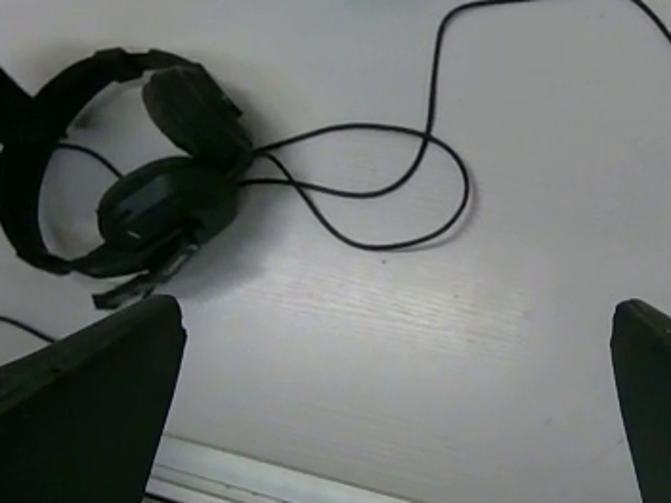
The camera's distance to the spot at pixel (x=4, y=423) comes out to 9.3 centimeters.
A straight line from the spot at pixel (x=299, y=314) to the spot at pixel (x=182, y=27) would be 24.9 centimeters long.
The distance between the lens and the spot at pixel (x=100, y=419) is 11.9 centimeters.
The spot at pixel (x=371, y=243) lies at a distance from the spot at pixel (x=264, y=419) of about 13.1 centimeters.
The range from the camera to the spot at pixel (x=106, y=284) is 55.9 centimeters.
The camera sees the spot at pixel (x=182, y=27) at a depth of 58.5 centimeters.
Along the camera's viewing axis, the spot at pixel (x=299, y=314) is 49.8 centimeters out.
